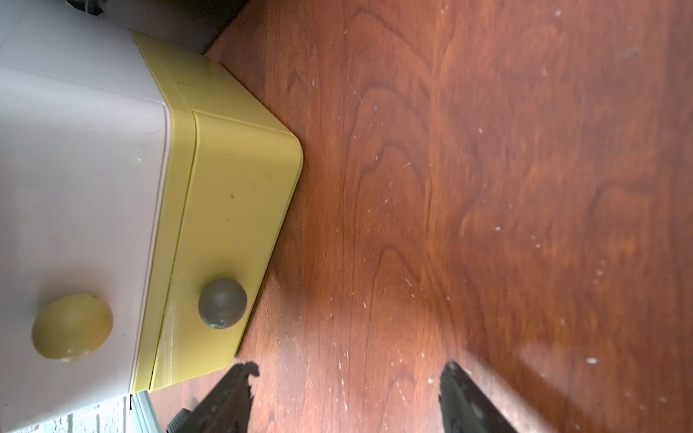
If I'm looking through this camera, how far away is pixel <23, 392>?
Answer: 14.4 cm
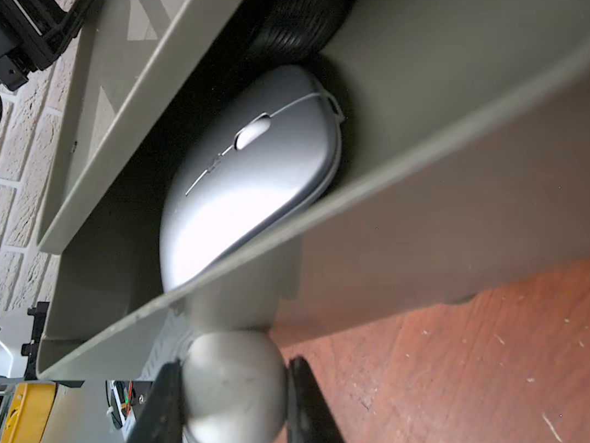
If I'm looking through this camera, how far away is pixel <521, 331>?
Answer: 21.3 cm
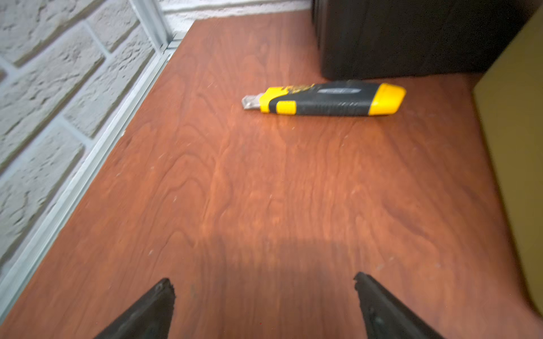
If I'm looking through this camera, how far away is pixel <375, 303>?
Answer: 7.9 cm
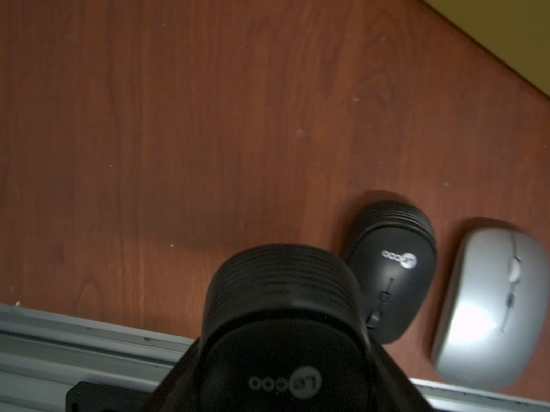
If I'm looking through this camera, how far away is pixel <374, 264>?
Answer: 14.5 cm
